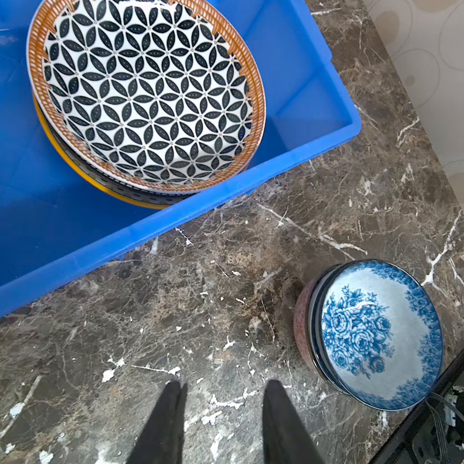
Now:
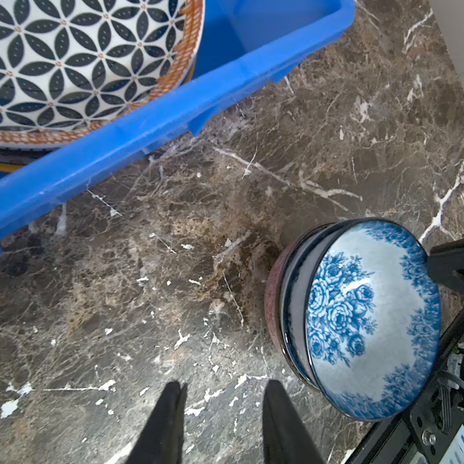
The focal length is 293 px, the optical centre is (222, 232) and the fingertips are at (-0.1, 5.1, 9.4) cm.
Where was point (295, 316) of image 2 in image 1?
[318, 328]
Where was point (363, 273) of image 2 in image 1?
[380, 307]
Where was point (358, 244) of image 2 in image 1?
[371, 282]
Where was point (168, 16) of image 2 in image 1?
[240, 119]
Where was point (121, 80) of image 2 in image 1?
[208, 155]
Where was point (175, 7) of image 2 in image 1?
[245, 114]
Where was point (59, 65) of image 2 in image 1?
[172, 144]
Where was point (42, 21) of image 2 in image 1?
[164, 118]
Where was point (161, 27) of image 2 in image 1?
[235, 125]
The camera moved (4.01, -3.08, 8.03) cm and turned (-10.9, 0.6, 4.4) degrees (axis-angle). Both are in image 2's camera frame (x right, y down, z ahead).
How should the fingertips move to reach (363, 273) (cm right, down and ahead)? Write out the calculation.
Match in image 1: (380, 307)
Lens distortion: small, but non-square pixels can throw off triangulation
Estimated depth ≈ 22.6 cm
Right of the camera ≈ 10.9 cm
Down from the camera ≈ 3.0 cm
From the fingertips = (right, down, depth) − fingertips = (10.9, 3.0, 22.6) − (-0.1, 5.1, 9.4) = (11.0, -2.1, 13.2) cm
If I closed now, would that point be between the fingertips? no
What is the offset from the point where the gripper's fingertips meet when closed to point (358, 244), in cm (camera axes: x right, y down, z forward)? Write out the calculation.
Match in image 1: (371, 282)
Lens distortion: small, but non-square pixels can throw off triangulation
Estimated depth ≈ 21.3 cm
Right of the camera = (x − centre x) × depth / focal length = (358 − 222) × 21.3 / 293 = 9.9 cm
Down from the camera = (y − centre y) × depth / focal length = (244 − 232) × 21.3 / 293 = 0.9 cm
From the fingertips = (right, down, depth) − fingertips = (9.9, 0.9, 21.3) − (-0.1, 5.1, 9.4) = (10.0, -4.2, 11.9) cm
If I closed now, would that point be between the fingertips? no
